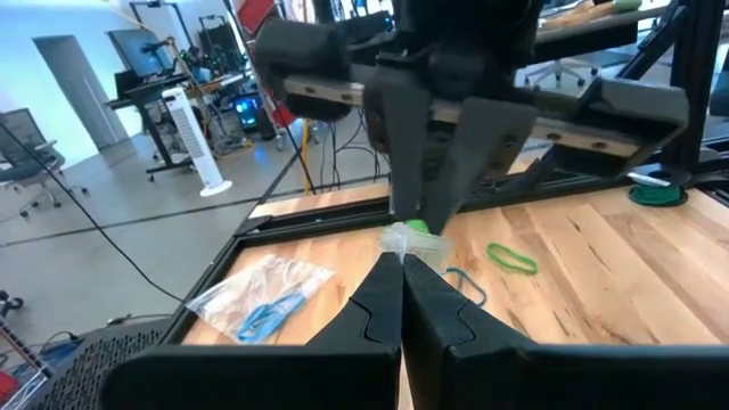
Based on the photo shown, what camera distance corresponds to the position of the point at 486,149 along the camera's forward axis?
0.15 m

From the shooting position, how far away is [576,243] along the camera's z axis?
1.557 ft

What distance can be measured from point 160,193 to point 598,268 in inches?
160.70

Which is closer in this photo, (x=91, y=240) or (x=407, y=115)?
(x=407, y=115)

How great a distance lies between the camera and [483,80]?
161 mm

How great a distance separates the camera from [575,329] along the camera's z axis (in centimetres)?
36.3

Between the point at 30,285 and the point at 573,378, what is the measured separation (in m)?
3.48

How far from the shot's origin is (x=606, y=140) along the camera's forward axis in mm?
159

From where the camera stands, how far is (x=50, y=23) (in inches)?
169.37

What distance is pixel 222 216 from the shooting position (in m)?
2.81

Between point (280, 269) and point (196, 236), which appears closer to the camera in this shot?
point (280, 269)

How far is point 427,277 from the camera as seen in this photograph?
0.286 ft

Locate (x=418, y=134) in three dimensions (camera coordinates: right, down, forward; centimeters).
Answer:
(2.2, -3.2, 15.9)

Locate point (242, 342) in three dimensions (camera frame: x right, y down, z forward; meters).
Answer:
(-0.156, 0.166, 0.457)

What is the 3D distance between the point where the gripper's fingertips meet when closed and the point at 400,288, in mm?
30

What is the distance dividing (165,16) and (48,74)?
1.58 meters

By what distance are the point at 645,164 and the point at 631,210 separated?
0.368 feet

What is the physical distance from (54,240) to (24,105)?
212.9cm

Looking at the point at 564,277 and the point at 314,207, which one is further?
the point at 314,207

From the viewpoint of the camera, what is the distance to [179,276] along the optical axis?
2173 millimetres

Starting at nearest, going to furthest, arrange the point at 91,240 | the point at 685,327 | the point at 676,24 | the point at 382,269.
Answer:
the point at 382,269 < the point at 685,327 < the point at 676,24 < the point at 91,240

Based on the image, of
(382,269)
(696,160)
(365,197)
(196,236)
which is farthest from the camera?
(196,236)

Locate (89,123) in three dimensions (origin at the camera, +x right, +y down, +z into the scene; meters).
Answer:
(-3.568, -1.092, 4.680)

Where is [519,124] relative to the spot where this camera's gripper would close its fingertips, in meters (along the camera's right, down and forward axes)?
(0.051, -0.053, 0.039)

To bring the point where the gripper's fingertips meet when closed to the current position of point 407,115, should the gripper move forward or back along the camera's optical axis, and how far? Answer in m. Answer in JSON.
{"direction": "forward", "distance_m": 0.050}

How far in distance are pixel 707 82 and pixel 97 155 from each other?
5.97m

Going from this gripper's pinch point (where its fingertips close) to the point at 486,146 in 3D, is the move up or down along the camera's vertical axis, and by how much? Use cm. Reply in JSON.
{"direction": "up", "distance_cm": 4.5}
